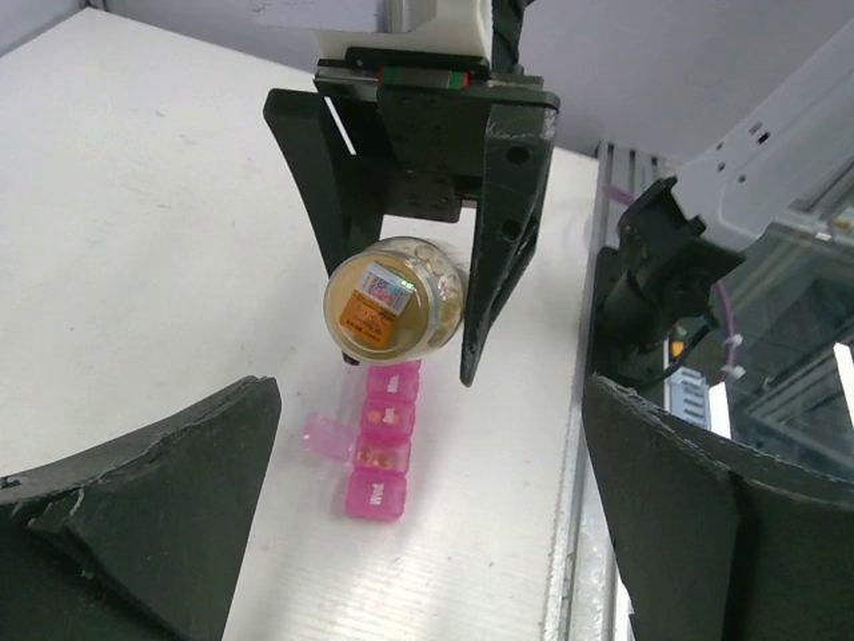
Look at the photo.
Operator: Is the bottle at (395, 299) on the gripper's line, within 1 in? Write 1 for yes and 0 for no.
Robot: 1
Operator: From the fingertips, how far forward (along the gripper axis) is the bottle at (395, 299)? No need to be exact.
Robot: 0.04 m
